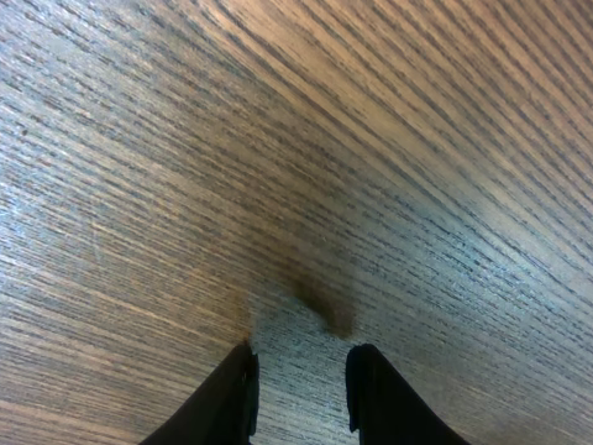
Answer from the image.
### What's the distance from my viewpoint to the spot at pixel 297,220 (centimetres)? Tell me briefly.
Around 8.8 centimeters.

### Would the spot at pixel 444,195 be more than 20 centimeters from the camera in this shot?
No.

### please estimate depth for the spot at pixel 362,236
Give it in centimetres. Tell me briefly.
Depth: 9.2 centimeters.

### Give the depth of the spot at pixel 379,318 relative to the camera. Give it in centimetres. Answer in a sentence.
Its depth is about 10.2 centimeters.

### what's the real distance the spot at pixel 297,220 to the spot at pixel 362,236
Give it in centimetres. Tell me briefly.
Around 1.6 centimeters.

### Depth estimate for the spot at pixel 116,380, please. Give it in centimetres. Answer in a sentence.
It's 9.6 centimeters away.

### Tell me the distance between the spot at pixel 444,195 and the spot at pixel 116,380. Give it in centimetres. Tell me briefly.
Around 8.8 centimeters, point to point.

### How far does the spot at pixel 372,296 lie from the point of view of this shot (centimetres)? Tell me briefly.
9.9 centimeters.

